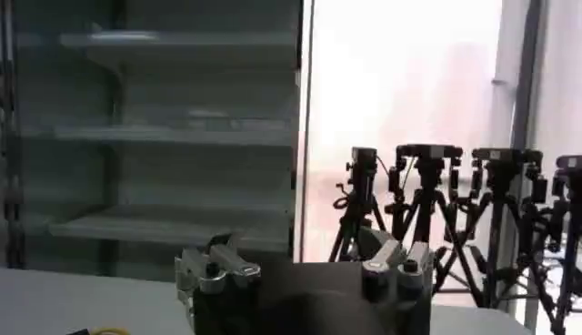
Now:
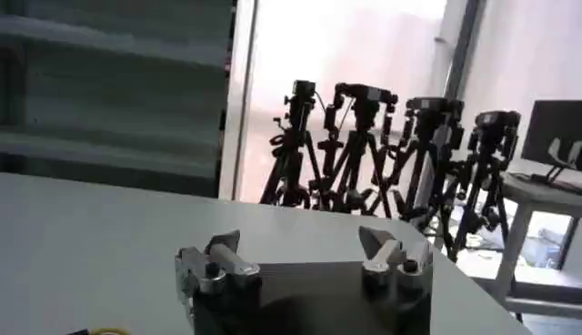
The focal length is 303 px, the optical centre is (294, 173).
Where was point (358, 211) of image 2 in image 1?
[434, 273]
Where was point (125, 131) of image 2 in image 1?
[199, 205]
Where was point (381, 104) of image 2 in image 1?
[445, 159]
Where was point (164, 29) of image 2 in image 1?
[229, 112]
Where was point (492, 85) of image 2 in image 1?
[568, 120]
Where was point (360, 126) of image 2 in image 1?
[426, 184]
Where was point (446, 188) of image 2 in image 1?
[535, 244]
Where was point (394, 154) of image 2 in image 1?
[466, 207]
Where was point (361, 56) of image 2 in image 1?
[415, 110]
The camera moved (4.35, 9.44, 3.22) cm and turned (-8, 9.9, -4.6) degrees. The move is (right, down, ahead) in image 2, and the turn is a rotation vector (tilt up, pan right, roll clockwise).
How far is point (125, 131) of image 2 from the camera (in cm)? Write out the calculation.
Match in image 1: (199, 205)
Lens distortion: small
Corrected for the turn = (199, 205) rotated by (8, -9.9, 4.6) degrees = (137, 153)
Shift in y = 153 − 131 = 22 px
Pixels from centre = 153 − 173 = -20 px
Depth = (focal length × move down − pixels from centre × move ahead) ÷ shift = (303 × 9.44 − (-20) × 3.22) ÷ 22 = (2860.32 − (-64.4)) ÷ 22 = 2924.72 ÷ 22 = 132.9 cm
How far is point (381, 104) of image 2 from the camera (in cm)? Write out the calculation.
Match in image 1: (445, 159)
Lens distortion: small
Corrected for the turn = (445, 159) rotated by (8, -9.9, 4.6) degrees = (388, 128)
Shift in y = 128 − 104 = 24 px
Pixels from centre = 128 − 173 = -45 px
Depth = (focal length × move down − pixels from centre × move ahead) ÷ shift = (303 × 9.44 − (-45) × 3.22) ÷ 24 = (2860.32 − (-144.9)) ÷ 24 = 3005.22 ÷ 24 = 125.2 cm
